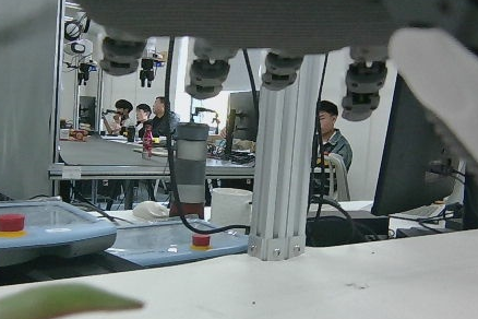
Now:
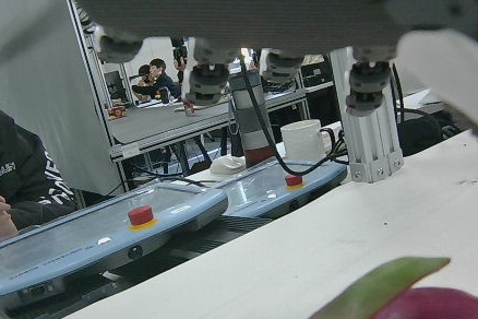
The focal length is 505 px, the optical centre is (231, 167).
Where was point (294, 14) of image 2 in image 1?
on the gripper
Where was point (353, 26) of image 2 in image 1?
on the gripper
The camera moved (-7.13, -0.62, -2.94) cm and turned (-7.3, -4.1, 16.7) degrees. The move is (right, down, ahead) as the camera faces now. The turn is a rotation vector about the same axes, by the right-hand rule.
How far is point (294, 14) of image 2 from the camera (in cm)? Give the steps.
Match in image 1: it moves with the camera, so can't triangulate
Estimated depth ≈ 8.9 cm
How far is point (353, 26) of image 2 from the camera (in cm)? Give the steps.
Match in image 1: it moves with the camera, so can't triangulate
Estimated depth ≈ 9.0 cm
